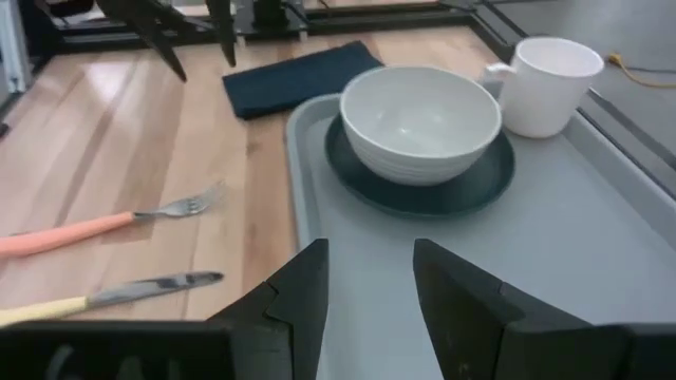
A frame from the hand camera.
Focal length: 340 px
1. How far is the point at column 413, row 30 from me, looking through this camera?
0.627 metres.
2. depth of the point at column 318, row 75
0.505 metres.
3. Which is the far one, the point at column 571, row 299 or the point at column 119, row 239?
The point at column 119, row 239.
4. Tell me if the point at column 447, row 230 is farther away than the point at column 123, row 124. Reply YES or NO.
NO.
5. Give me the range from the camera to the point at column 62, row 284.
0.294 metres.
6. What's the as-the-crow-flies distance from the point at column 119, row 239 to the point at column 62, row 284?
0.056 metres.
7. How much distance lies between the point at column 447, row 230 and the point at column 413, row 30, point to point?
0.448 metres.
